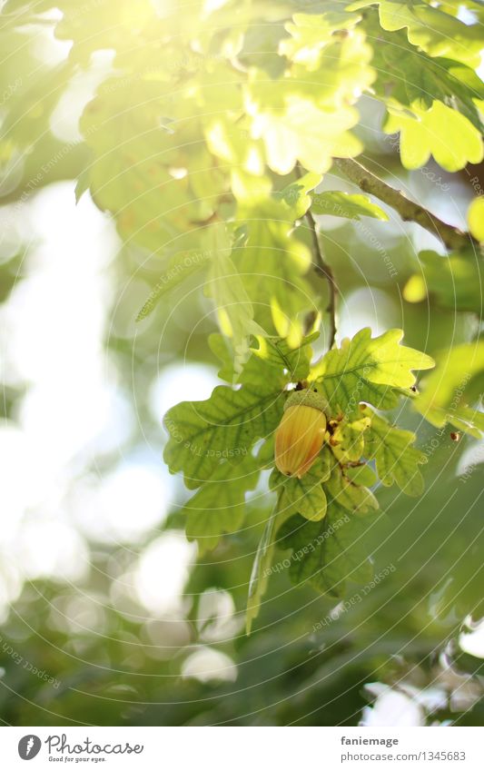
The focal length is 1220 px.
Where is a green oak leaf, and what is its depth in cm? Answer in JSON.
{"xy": [273, 260], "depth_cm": 41.5}
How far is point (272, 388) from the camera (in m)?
0.383
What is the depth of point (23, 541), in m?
0.521
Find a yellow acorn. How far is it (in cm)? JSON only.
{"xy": [301, 432], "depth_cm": 36.8}
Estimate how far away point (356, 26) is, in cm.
41.8
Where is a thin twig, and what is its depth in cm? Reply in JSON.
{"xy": [323, 271], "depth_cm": 43.4}
